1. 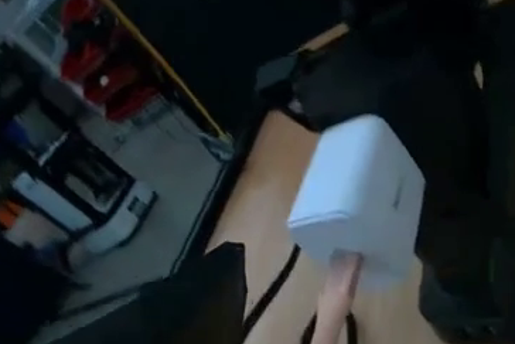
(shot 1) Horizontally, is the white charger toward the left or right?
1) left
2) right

2

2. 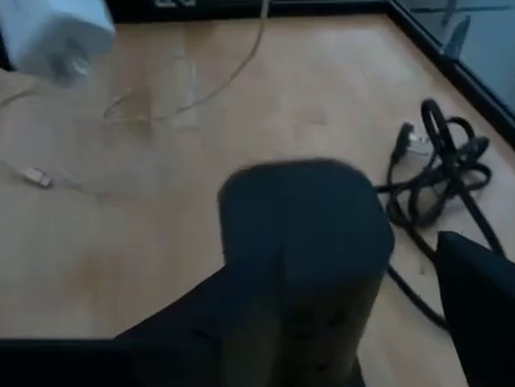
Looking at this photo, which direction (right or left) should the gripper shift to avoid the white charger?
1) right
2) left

1

